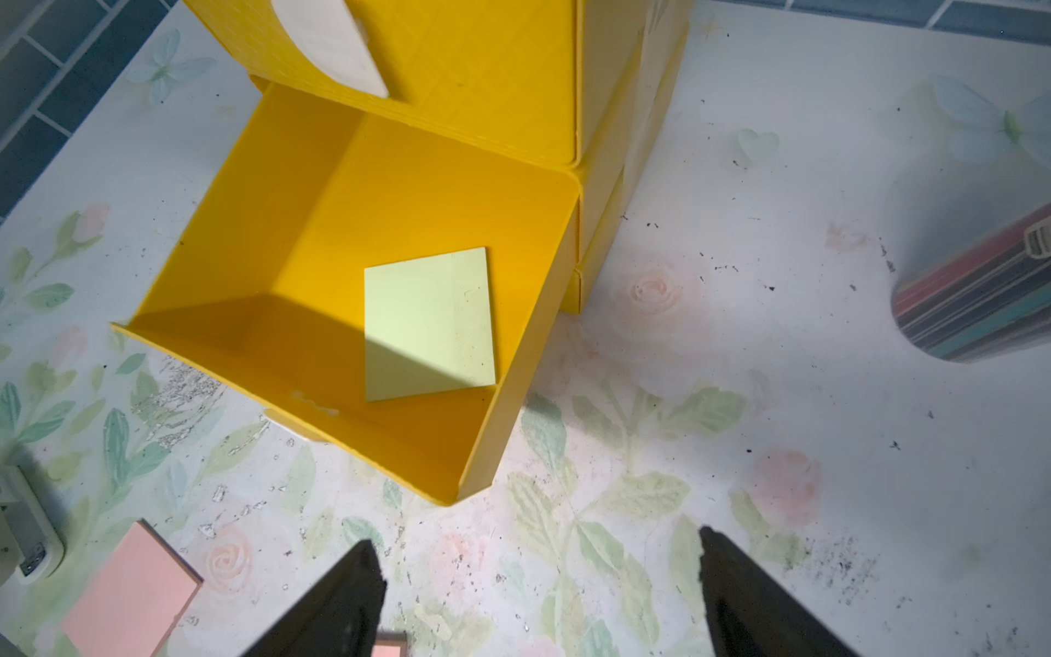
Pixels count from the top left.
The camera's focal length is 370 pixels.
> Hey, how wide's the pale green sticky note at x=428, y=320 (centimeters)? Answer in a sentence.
Measured across, the pale green sticky note at x=428, y=320 comes to 7.6 cm.
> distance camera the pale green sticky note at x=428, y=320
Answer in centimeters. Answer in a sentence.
From the lens, the pale green sticky note at x=428, y=320 is about 21.3 cm away.
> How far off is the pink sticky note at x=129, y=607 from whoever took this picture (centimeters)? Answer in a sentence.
The camera sees the pink sticky note at x=129, y=607 at a depth of 26.9 cm.
